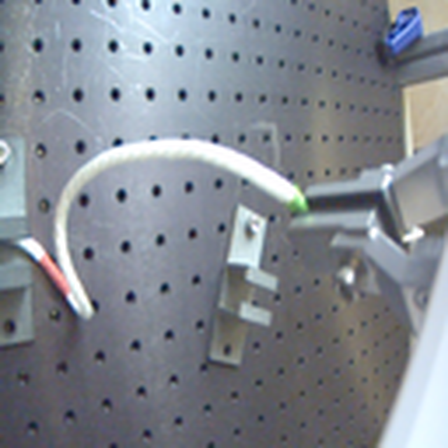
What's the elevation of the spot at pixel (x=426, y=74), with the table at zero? 3.8 cm
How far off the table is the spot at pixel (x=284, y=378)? 0.0 cm
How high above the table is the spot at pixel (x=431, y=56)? 4.7 cm
